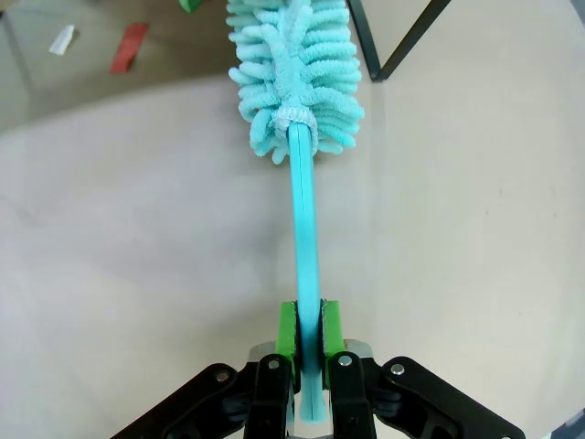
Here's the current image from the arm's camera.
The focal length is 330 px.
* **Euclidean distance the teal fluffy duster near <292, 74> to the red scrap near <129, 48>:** 188 mm
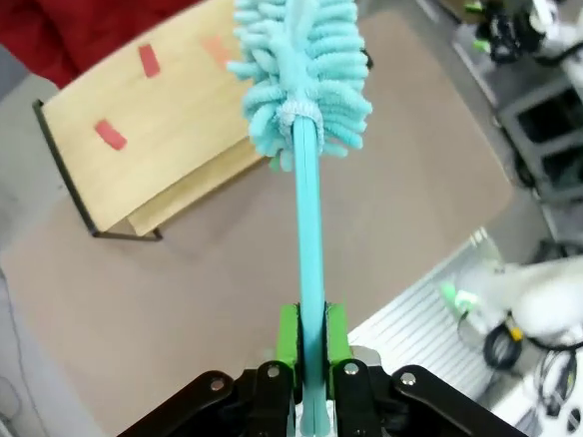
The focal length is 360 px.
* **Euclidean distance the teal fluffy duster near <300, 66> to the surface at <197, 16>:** 366 mm
